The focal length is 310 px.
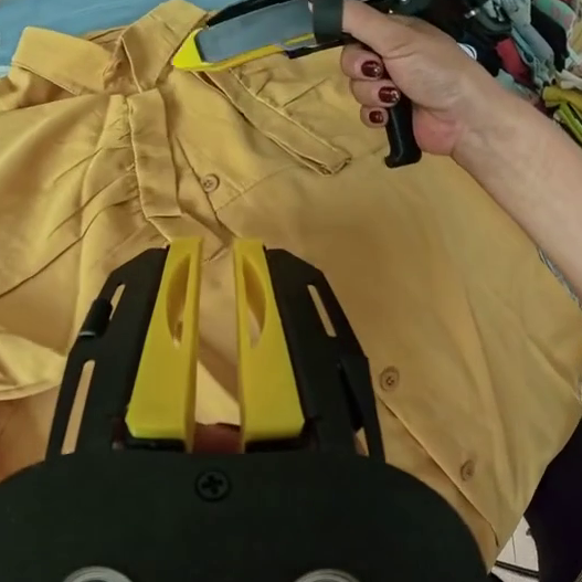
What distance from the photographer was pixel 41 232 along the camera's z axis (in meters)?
0.22

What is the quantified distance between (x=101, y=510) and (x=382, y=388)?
30.4cm

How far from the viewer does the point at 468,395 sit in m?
0.34

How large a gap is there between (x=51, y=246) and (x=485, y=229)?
0.57 metres

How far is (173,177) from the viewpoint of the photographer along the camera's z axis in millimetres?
289

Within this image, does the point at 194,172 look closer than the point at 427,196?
Yes

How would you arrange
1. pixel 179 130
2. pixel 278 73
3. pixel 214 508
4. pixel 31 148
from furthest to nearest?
pixel 278 73 → pixel 179 130 → pixel 31 148 → pixel 214 508

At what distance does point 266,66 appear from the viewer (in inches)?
15.68

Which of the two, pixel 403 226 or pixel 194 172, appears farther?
pixel 403 226

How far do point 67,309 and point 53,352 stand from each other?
0.04 m

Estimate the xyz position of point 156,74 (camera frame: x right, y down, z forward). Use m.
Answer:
(-0.165, -0.286, 0.316)

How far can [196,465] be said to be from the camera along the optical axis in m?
0.05

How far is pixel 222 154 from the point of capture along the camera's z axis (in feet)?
1.06

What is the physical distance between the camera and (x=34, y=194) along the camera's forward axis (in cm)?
22.5

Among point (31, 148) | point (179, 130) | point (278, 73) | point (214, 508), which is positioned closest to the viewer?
point (214, 508)

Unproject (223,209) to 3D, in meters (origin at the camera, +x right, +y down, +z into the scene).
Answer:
(-0.067, -0.083, 0.304)

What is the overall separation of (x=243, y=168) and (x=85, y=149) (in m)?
0.18

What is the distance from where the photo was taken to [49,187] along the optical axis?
23.2 centimetres

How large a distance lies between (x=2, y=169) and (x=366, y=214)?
1.383 ft

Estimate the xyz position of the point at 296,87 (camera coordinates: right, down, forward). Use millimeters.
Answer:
(22, -298, 403)

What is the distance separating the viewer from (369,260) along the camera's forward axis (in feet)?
1.14

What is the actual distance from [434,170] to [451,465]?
1.290 feet

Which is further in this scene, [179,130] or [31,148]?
[179,130]
